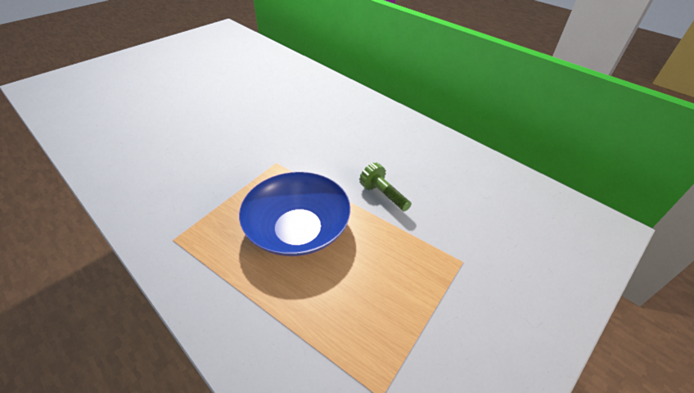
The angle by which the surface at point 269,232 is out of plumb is 62 deg.
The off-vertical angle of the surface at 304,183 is 43 deg.
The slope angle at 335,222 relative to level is 35 deg.
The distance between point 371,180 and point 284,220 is 0.159 metres.
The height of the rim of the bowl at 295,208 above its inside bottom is 0.042 metres.
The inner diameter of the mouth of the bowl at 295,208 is 0.161 metres.
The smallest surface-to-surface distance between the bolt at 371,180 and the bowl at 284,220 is 0.051 metres.
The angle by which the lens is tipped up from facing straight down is 45 deg.
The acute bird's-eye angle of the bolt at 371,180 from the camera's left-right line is 54 deg.
